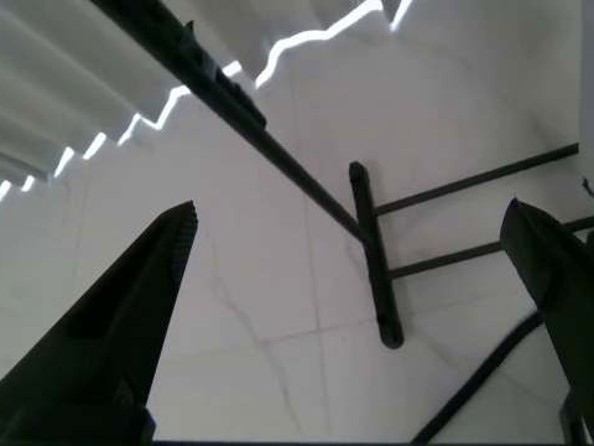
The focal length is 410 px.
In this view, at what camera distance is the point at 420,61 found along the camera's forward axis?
3.117 ft

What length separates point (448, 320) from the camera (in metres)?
0.72

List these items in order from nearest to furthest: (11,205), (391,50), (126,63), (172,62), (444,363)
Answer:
1. (172,62)
2. (444,363)
3. (391,50)
4. (126,63)
5. (11,205)

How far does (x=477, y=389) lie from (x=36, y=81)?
51.83 inches

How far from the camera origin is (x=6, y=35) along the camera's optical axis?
1.02 m

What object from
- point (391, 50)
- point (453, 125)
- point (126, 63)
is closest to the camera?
point (453, 125)

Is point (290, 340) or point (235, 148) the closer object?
point (290, 340)

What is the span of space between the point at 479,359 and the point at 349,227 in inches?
12.64

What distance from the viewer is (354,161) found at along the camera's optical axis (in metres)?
0.94

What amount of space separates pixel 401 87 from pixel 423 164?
0.718 feet

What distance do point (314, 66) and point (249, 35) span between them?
195 mm

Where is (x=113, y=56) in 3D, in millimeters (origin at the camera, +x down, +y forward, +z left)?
(-458, 1129, 502)

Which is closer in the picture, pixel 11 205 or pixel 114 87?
pixel 114 87

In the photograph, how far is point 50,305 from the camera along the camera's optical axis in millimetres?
1262

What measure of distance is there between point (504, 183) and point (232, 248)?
2.074 feet

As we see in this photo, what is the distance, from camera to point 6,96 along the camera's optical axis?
118.7cm

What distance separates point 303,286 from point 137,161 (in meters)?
0.74

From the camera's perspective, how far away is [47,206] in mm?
1447

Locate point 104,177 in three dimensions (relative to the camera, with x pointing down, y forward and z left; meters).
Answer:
(-0.148, 1.354, 0.629)

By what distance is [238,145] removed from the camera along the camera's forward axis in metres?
1.13

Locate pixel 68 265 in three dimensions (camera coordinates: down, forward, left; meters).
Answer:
(0.134, 1.287, 0.709)

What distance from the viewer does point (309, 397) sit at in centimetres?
79.5

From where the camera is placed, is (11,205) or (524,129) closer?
(524,129)
